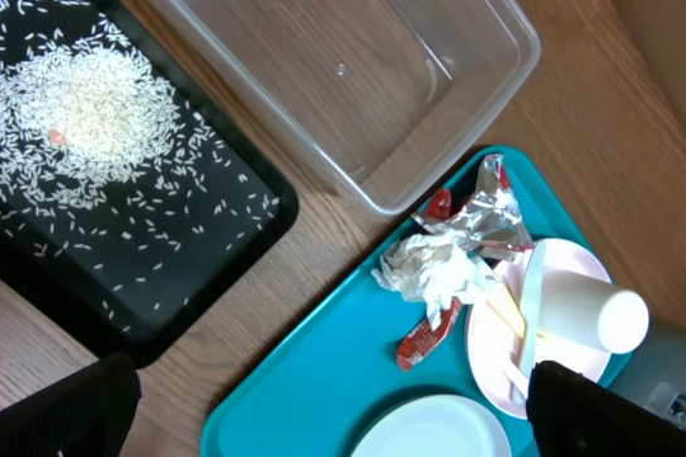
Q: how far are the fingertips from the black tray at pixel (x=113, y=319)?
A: Around 29.1 centimeters.
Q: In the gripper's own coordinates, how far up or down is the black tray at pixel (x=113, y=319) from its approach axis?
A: Down by 13.5 centimeters.
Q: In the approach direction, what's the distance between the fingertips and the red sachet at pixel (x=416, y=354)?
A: Around 22.0 centimeters.
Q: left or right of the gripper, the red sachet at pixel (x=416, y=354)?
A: Right.
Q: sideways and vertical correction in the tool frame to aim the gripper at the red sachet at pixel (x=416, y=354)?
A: Right by 7.6 centimeters / down by 19.9 centimeters.
